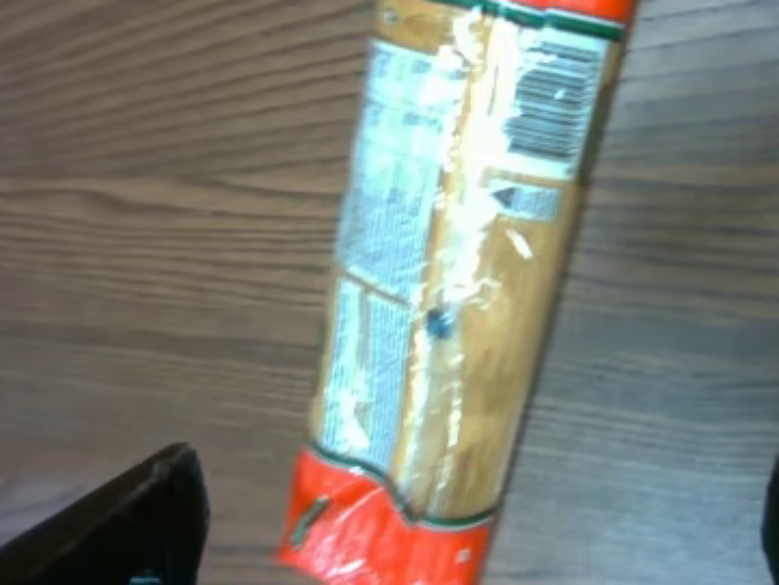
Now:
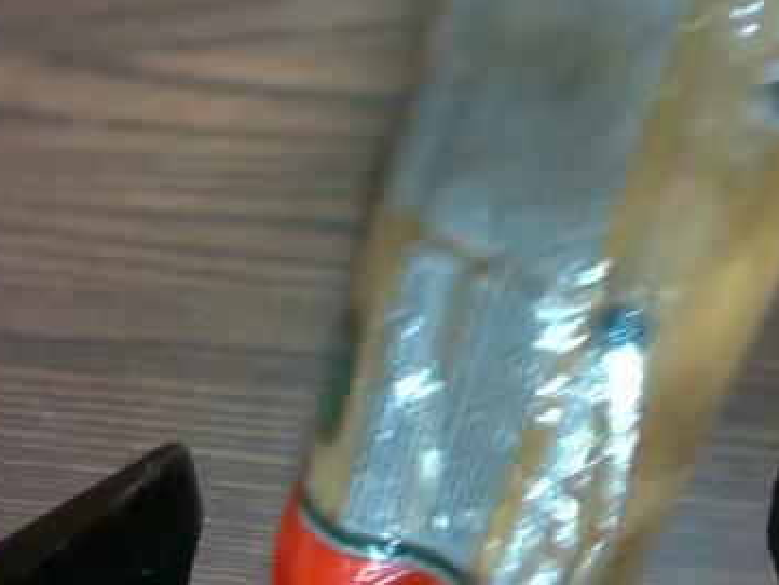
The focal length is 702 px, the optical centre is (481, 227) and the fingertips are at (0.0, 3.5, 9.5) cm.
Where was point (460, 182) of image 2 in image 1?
[357, 244]
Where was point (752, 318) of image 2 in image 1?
[521, 322]
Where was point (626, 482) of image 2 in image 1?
[457, 415]
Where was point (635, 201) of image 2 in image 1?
[432, 254]
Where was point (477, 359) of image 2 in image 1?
[378, 341]
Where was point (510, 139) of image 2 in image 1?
[374, 221]
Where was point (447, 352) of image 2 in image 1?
[363, 338]
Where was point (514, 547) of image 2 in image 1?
[408, 458]
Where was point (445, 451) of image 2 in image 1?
[372, 399]
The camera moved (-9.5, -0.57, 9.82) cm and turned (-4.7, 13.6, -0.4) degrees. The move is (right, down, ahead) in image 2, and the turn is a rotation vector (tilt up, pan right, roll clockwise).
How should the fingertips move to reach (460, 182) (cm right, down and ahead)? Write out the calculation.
Match in image 1: (357, 244)
Lens distortion: small
With the camera's turn undone = (357, 244) rotated by (4.7, -13.6, 0.4) degrees = (174, 184)
Shift in x = 174 - 460 = -286 px
Pixels from centre = 174 - 481 = -307 px
Depth = (focal length * move right - pixels from centre * move ahead) / shift = (702 * (-9.5) - (-307) * 9.82) / (-286) = (-6669 - (-3014.74)) / (-286) = -3654.26 / (-286) = 12.8 cm
Right of the camera = (x - centre x) * depth / focal length = (460 - 481) * 12.8 / 702 = -0.4 cm
Down from the camera = (y - centre y) * depth / focal length = (182 - 227) * 12.8 / 702 = -0.8 cm
From the fingertips = (right, down, depth) - fingertips = (-0.4, -0.8, 12.8) - (0.0, 3.5, 9.5) = (-0.4, -4.3, 3.3) cm
Is that point where the fingertips would close? no
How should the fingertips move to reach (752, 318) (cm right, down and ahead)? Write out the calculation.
Match in image 1: (521, 322)
Lens distortion: small
With the camera's turn undone = (521, 322) rotated by (4.7, -13.6, 0.4) degrees = (353, 264)
Shift in x = 353 - 752 = -399 px
Pixels from centre = 353 - 481 = -128 px
Depth = (focal length * move right - pixels from centre * move ahead) / shift = (702 * (-9.5) - (-128) * 9.82) / (-399) = (-6669 - (-1256.96)) / (-399) = -5412.04 / (-399) = 13.6 cm
Right of the camera = (x - centre x) * depth / focal length = (752 - 481) * 13.6 / 702 = 5.3 cm
Down from the camera = (y - centre y) * depth / focal length = (318 - 227) * 13.6 / 702 = 1.8 cm
From the fingertips = (right, down, depth) - fingertips = (5.3, 1.8, 13.6) - (0.0, 3.5, 9.5) = (5.3, -1.7, 4.1) cm
Is that point where the fingertips would close? no
